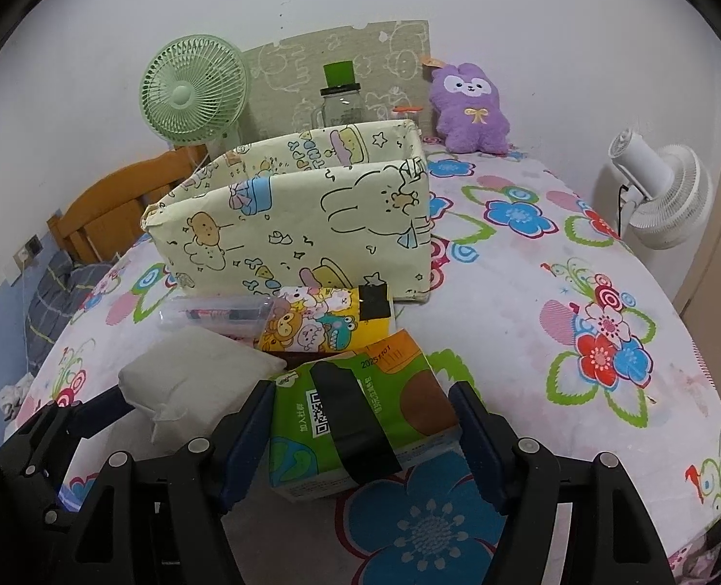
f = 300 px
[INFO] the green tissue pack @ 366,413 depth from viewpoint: 0.10m
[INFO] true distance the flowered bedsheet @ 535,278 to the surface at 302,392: 0.19m
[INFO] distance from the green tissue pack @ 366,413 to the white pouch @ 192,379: 0.08m
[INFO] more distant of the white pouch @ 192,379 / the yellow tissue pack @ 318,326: The yellow tissue pack
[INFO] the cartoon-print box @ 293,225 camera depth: 0.16m
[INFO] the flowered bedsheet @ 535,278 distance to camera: 0.20m
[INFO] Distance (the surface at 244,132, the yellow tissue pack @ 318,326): 0.65m
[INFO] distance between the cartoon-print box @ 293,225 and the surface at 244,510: 0.16m
